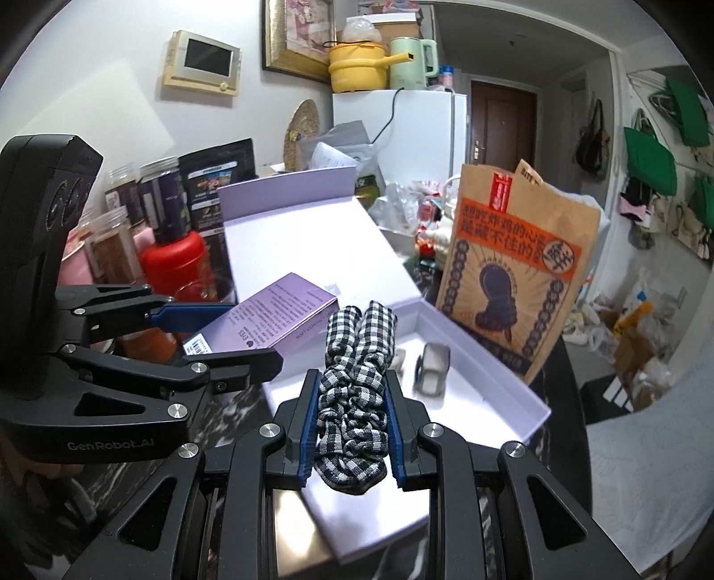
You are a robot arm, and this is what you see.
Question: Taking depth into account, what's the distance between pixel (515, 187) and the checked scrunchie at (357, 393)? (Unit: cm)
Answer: ~23.6cm

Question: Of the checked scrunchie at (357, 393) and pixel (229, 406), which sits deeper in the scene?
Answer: pixel (229, 406)

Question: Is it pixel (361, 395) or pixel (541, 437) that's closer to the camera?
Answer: pixel (361, 395)

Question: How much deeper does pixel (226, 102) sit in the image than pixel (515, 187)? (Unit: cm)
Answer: ~30.6cm

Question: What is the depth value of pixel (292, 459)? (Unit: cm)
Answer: ~7.0cm

